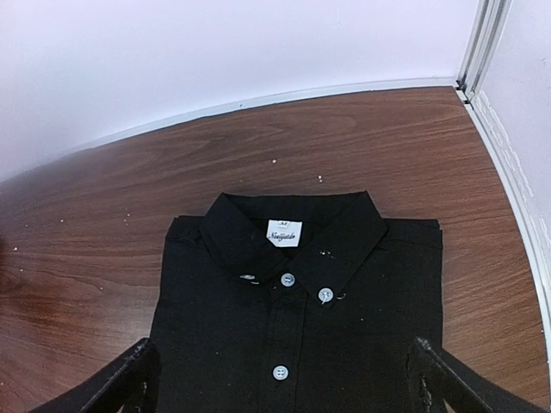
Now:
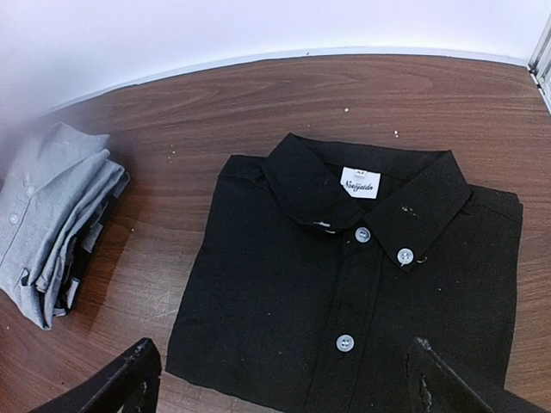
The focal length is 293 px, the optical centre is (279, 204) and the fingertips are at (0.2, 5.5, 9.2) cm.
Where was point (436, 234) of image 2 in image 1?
[353, 271]
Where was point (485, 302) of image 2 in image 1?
[410, 324]
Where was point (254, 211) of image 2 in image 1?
[196, 267]
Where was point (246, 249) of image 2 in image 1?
[193, 301]
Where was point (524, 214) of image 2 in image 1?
[448, 237]
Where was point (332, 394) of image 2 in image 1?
out of view
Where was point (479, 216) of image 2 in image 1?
[396, 249]
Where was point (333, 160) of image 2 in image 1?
[260, 214]
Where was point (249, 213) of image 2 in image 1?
[192, 270]
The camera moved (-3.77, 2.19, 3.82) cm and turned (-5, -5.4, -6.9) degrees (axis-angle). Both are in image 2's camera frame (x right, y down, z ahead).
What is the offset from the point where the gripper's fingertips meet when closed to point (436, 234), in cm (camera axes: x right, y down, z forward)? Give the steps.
Same point in image 1: (353, 271)
Lens distortion: too large to triangulate
Depth by eye ≈ 19.2 cm
Right of the camera ≈ 11.5 cm
Down from the camera ≈ 2.2 cm
Offset = (right, down, depth) - fingertips = (11.5, 2.2, 19.2) - (0.2, 5.5, 9.2) = (11.3, -3.3, 10.0) cm
Between the fingers? no
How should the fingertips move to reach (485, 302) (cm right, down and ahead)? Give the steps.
Same point in image 1: (410, 324)
Lens distortion: too large to triangulate
Depth by eye ≈ 17.2 cm
Right of the camera ≈ 15.3 cm
Down from the camera ≈ 7.2 cm
Offset = (right, down, depth) - fingertips = (15.3, 7.2, 17.2) - (0.2, 5.5, 9.2) = (15.1, 1.7, 8.0) cm
Between the fingers? no
